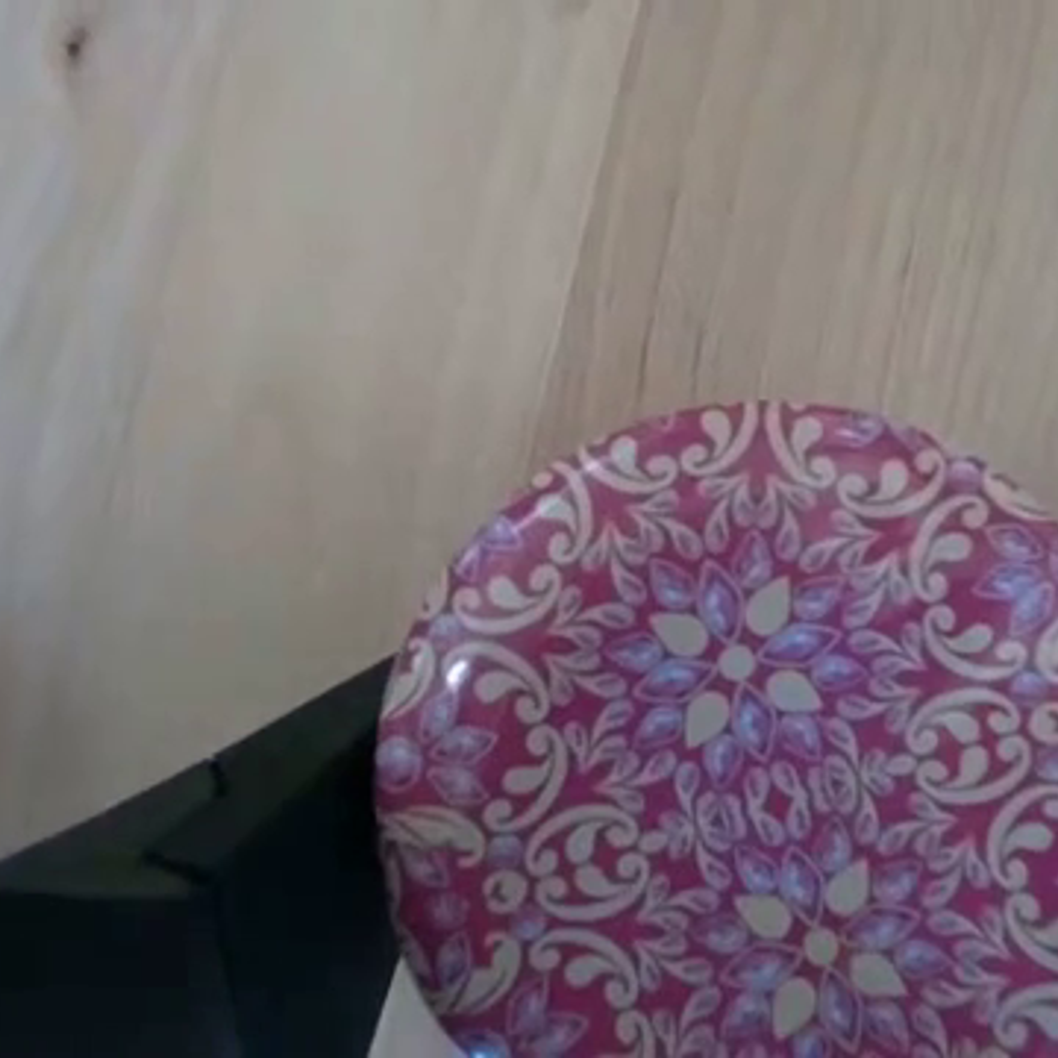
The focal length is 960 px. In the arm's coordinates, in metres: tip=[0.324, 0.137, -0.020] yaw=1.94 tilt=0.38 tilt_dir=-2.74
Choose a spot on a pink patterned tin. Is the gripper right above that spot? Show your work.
Pink patterned tin: at (774, 721)
Spot straight below the gripper: (747, 686)
Offset right in the image ≈ 0.000 m
Offset up in the image ≈ 0.002 m
Image right, in the arm's axes = (cos(yaw), sin(yaw)) = (cos(1.94), sin(1.94)) = (-0.361, 0.933)
Image up, in the arm's axes = (-sin(yaw), cos(yaw)) = (-0.933, -0.361)
Move = offset right · image right + offset up · image up = 0.000 · (-0.361, 0.933) + 0.002 · (-0.933, -0.361) = (-0.002, -0.001) m
Goal = tip + move = (0.324, 0.137) + (-0.002, -0.001) = (0.322, 0.136) m
Length of the move = √((-0.002)² + (-0.001)²) = 0.002 m
Lined up (within 0.02 m)? 0.002 < 0.02, so yes
